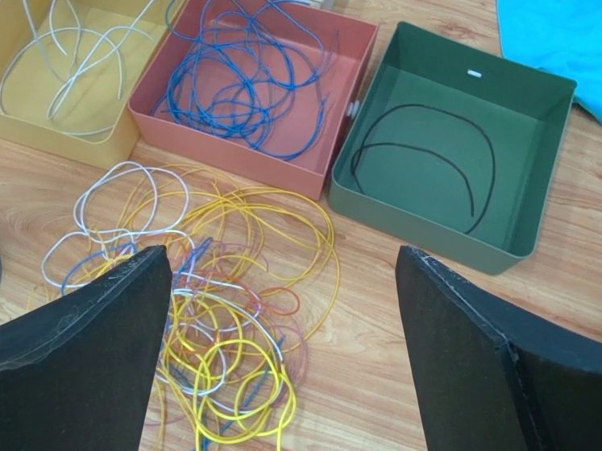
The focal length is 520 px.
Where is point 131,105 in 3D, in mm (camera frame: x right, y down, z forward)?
(-160, -114, 480)

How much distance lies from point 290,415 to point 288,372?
0.03 m

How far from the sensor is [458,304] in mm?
99

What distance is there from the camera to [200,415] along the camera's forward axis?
1.385 ft

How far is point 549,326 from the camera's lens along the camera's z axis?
9.1 centimetres

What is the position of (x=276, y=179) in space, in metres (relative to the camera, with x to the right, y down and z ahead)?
(-0.024, -0.044, 0.491)

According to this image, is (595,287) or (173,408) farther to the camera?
(595,287)

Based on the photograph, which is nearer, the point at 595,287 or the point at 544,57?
the point at 595,287

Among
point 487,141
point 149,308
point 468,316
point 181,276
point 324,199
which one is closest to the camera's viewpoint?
point 468,316

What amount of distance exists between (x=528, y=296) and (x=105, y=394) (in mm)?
458

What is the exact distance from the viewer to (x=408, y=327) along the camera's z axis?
136mm

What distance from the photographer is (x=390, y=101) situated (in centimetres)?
55.7

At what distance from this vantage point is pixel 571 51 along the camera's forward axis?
1.898ft

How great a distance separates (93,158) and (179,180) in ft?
0.27

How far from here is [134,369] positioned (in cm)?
11.5

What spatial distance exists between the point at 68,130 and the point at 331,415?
37.7 centimetres

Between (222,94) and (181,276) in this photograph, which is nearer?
(181,276)

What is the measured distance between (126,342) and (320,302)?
0.37 meters

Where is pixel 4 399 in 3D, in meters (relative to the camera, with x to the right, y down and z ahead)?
(-0.037, 0.021, 0.063)

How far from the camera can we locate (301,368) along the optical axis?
44.9 centimetres

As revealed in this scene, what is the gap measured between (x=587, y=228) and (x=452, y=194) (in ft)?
0.44

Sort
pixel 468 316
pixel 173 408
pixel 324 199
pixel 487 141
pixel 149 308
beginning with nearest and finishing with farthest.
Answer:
pixel 468 316
pixel 149 308
pixel 173 408
pixel 324 199
pixel 487 141

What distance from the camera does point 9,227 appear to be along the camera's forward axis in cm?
48.1
